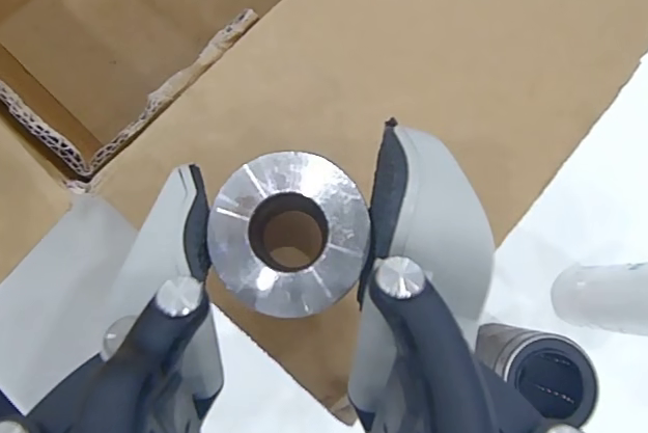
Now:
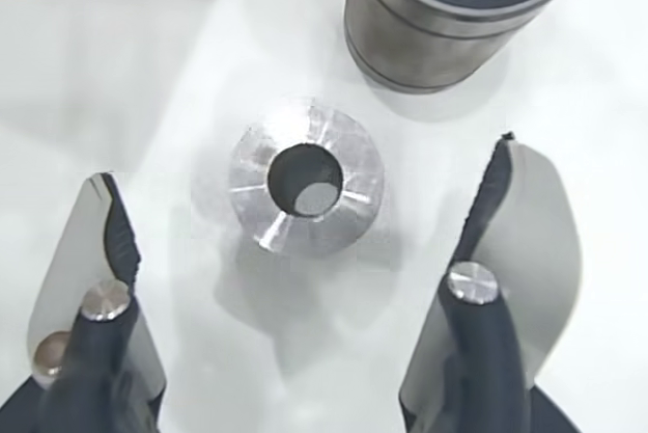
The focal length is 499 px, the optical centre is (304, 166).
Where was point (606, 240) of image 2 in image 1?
out of view
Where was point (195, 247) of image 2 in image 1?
out of view
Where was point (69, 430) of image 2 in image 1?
on the gripper
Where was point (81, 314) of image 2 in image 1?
on the gripper
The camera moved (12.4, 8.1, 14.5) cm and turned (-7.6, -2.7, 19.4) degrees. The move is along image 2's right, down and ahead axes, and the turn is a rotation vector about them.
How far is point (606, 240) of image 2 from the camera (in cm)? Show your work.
In image 1: out of view, so can't triangulate
Depth ≈ 16.1 cm
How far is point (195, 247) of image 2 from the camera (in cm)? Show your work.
In image 1: out of view, so can't triangulate
Depth ≈ 17.0 cm
